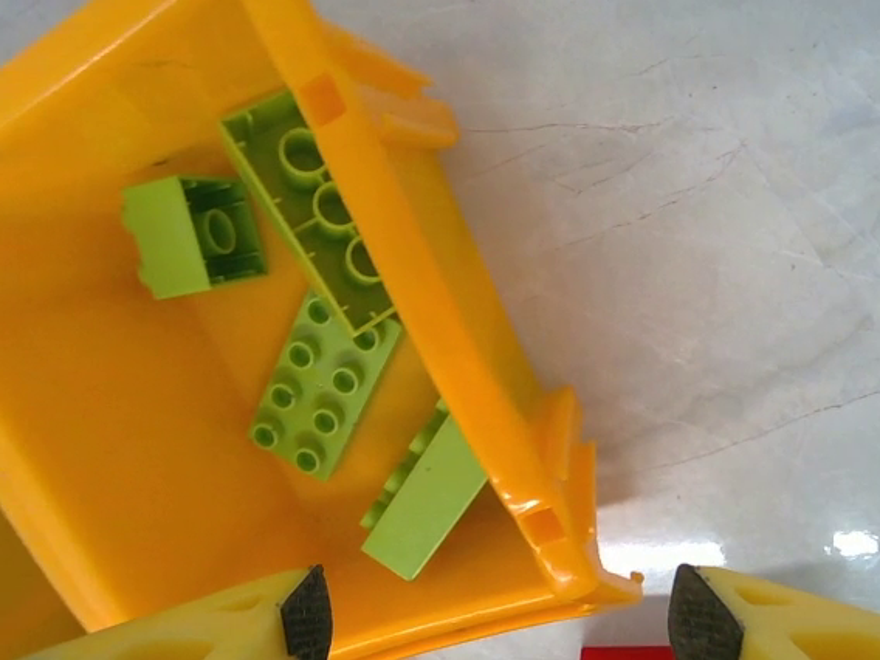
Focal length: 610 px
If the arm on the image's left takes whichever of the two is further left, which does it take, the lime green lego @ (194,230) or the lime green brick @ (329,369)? the lime green lego
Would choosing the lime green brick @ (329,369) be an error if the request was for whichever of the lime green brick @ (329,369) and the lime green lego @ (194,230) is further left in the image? yes
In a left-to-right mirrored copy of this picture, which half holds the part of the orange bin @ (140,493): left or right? right
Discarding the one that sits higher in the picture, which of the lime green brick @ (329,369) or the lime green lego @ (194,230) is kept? the lime green brick
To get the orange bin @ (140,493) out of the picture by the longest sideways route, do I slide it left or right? right
